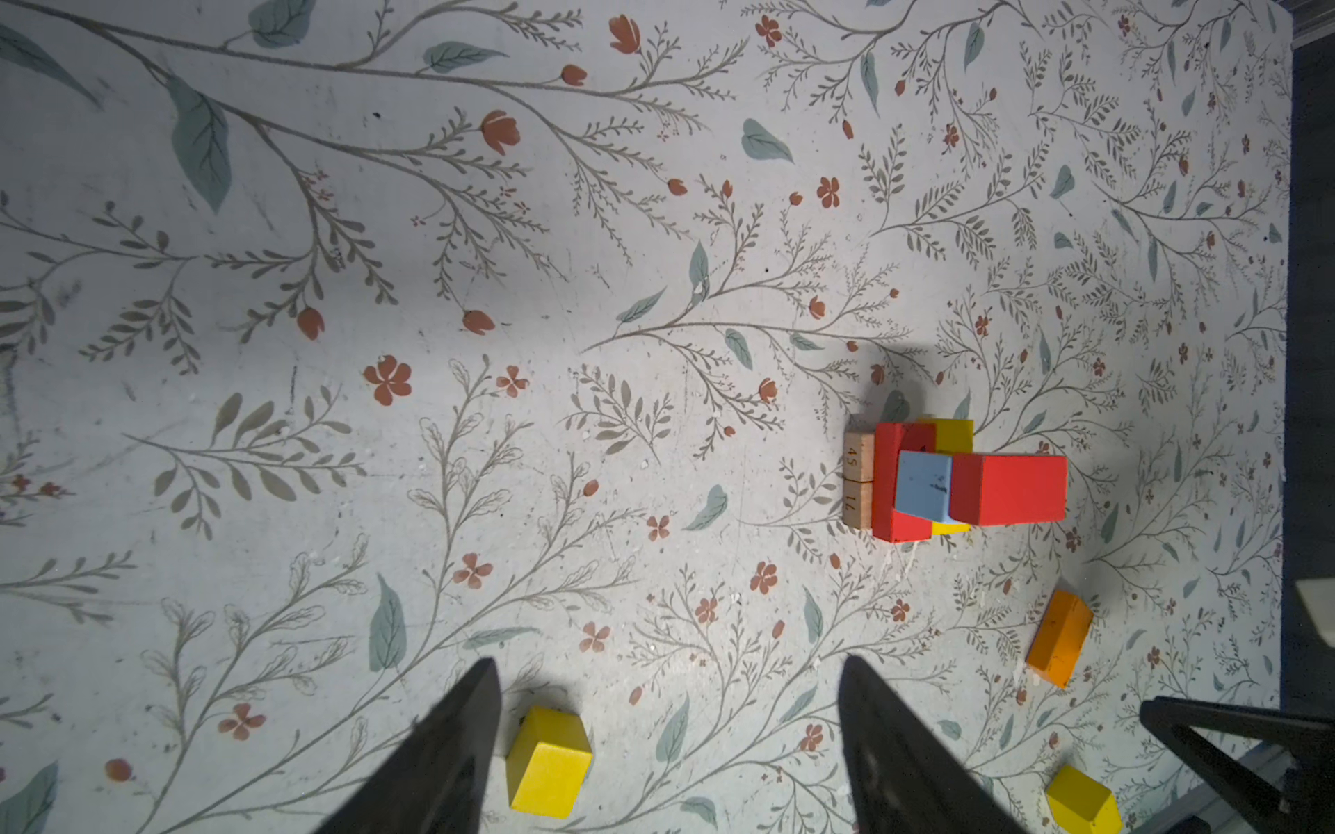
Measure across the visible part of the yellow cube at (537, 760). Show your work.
True span ≈ 3.3 cm
Edge pixels: (509, 753), (586, 772)
Span in pixels = sqrt((586 - 509)^2 + (772 - 753)^2) = 79 px
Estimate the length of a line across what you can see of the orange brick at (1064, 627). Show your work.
True span ≈ 5.9 cm
Edge pixels: (1044, 678), (1077, 598)
Span in pixels = sqrt((1077 - 1044)^2 + (678 - 598)^2) = 87 px
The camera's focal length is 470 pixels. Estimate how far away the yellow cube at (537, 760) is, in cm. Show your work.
Distance = focal length * true span / span in pixels = 470 * 3.3 / 79 = 19.6 cm
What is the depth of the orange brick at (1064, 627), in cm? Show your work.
Distance = focal length * true span / span in pixels = 470 * 5.9 / 87 = 31.9 cm
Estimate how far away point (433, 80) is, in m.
0.185
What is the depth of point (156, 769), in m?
0.160
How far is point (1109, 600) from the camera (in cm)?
37.9
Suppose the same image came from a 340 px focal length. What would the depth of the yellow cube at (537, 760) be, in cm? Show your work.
Distance = focal length * true span / span in pixels = 340 * 3.3 / 79 = 14.2 cm
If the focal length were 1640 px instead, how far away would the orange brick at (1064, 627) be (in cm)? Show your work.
Distance = focal length * true span / span in pixels = 1640 * 5.9 / 87 = 111.2 cm
